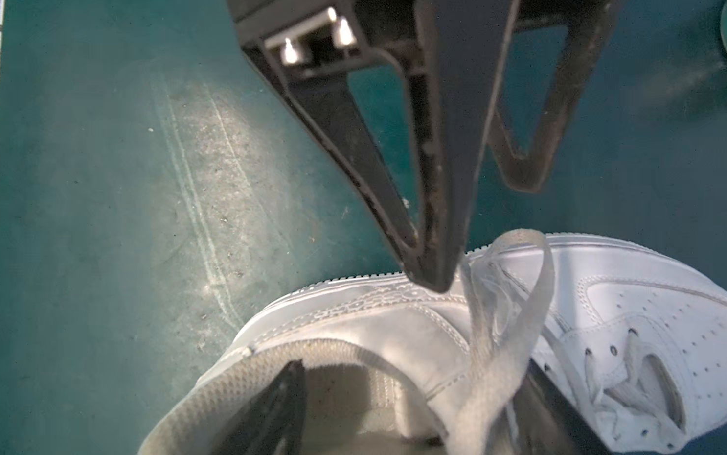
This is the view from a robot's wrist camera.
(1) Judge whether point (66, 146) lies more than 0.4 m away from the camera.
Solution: no
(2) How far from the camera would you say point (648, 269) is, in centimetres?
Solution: I'd say 15.3 cm.
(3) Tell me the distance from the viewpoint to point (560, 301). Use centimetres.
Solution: 14.6 cm.
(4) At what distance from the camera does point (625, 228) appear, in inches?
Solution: That's 7.8 in.
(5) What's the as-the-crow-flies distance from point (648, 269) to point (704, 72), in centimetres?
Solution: Approximately 16.3 cm.
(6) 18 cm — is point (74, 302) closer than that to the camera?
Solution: no
